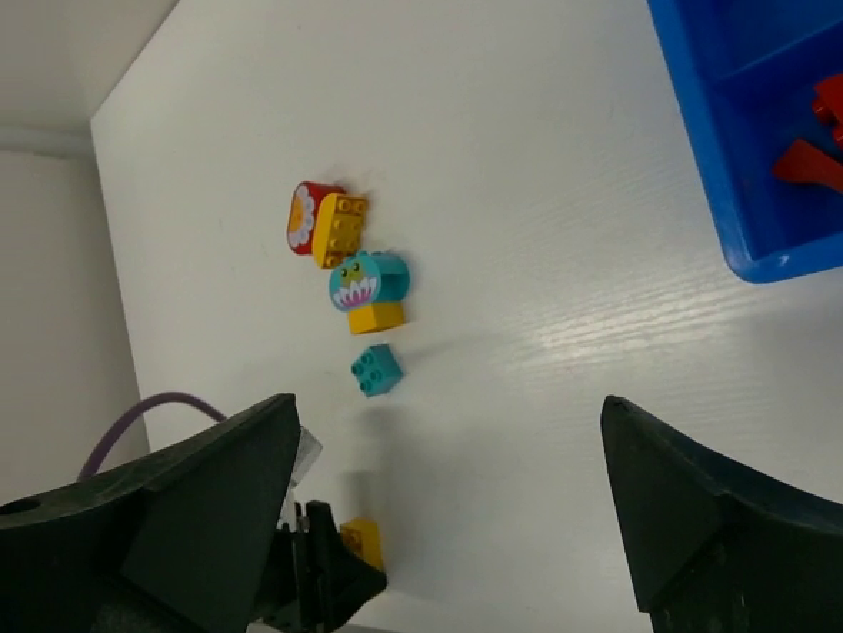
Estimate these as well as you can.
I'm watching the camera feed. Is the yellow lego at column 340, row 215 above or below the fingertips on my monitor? In the shot, the yellow lego at column 340, row 215 is above the fingertips.
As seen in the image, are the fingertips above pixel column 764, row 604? Yes.
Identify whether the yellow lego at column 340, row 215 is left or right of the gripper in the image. Confirmed: left.
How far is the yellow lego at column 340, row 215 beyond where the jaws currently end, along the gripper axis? Something like 28.7 centimetres.
